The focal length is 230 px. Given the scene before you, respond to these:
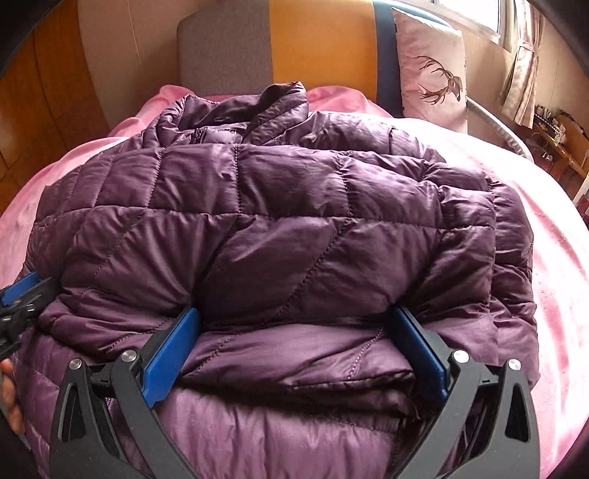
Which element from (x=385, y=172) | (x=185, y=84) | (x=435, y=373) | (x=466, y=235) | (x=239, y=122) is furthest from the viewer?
(x=185, y=84)

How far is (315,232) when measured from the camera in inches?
3.85

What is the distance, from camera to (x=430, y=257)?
0.10 m

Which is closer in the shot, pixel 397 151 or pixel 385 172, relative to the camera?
pixel 385 172

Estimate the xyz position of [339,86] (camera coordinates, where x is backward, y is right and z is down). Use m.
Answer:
(-0.652, 0.163, -0.572)

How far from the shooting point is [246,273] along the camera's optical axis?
3.84 inches

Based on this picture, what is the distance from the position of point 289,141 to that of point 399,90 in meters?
0.80

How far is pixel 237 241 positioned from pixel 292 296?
3.5 cm

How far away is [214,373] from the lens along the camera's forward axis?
8.1 cm

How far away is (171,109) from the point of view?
0.20 metres

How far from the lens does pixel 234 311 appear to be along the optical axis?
10.3 cm

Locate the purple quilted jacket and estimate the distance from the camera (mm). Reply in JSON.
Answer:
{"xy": [280, 228], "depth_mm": 99}

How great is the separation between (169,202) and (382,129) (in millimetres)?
170

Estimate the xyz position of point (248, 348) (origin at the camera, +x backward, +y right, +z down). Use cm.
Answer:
(-8.9, -1.9, 4.3)

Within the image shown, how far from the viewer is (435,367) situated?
0.208ft

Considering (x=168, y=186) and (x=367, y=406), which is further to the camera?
(x=168, y=186)

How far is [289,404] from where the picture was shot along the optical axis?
7.7 cm

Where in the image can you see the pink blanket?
(552, 258)

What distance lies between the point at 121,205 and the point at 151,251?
0.04m
